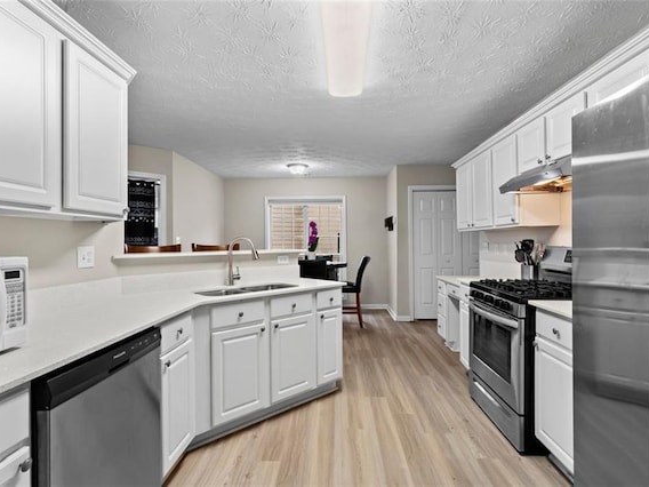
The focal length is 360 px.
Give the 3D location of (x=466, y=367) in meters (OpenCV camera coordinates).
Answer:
(1.33, 1.16, 3.31)

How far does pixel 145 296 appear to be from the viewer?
237 centimetres

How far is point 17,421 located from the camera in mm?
966

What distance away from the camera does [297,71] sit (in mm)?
2540

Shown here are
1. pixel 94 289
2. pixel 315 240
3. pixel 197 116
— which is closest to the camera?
pixel 94 289

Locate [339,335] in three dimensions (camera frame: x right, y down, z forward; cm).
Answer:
(13, 78, 303)

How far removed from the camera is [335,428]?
2.38 metres

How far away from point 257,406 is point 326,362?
66cm

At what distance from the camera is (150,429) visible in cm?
156

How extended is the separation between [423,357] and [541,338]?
6.40 ft

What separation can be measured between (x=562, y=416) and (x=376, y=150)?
3654 millimetres

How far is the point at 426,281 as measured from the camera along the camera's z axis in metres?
5.68

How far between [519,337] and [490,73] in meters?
1.84

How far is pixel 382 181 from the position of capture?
670 cm

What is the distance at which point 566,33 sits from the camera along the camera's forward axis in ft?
6.73

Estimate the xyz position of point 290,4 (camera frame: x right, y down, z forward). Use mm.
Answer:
(-169, -1210, 1815)

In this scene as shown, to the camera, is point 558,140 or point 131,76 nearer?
point 131,76

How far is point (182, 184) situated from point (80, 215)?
137 inches

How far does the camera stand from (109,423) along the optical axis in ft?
4.23

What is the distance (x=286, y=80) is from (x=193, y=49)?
0.68 metres

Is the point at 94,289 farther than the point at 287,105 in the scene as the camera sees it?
No

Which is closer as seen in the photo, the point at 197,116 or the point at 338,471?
the point at 338,471

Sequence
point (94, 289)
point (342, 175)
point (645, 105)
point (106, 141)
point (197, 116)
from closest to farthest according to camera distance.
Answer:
point (645, 105), point (106, 141), point (94, 289), point (197, 116), point (342, 175)
